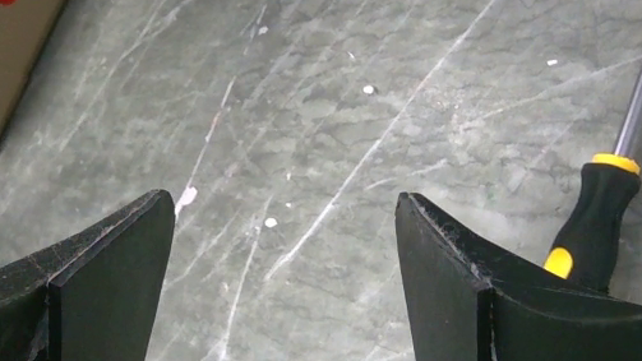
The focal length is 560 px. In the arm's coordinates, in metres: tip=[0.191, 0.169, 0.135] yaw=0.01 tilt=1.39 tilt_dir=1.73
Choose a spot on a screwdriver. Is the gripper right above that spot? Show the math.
Screwdriver: pixel (583, 251)
Spot straight below the gripper: (473, 284)
Offset right in the picture ~ 0.051 m
Offset up in the picture ~ 0.001 m
Picture right, in the arm's axes = (cos(yaw), sin(yaw)) = (cos(0.01), sin(0.01)) = (1.000, 0.010)
Picture up, in the arm's axes = (-sin(yaw), cos(yaw)) = (-0.010, 1.000)
Move = offset right * picture right + offset up * picture up = 0.051 * (1.000, 0.010) + 0.001 * (-0.010, 1.000) = (0.051, 0.002) m
Goal = tip + move = (0.191, 0.169) + (0.051, 0.002) = (0.242, 0.171) m
Length of the move = sqrt(0.051**2 + 0.002**2) = 0.051 m
Lined up (within 0.02 m)? 0.051 >= 0.02, so no
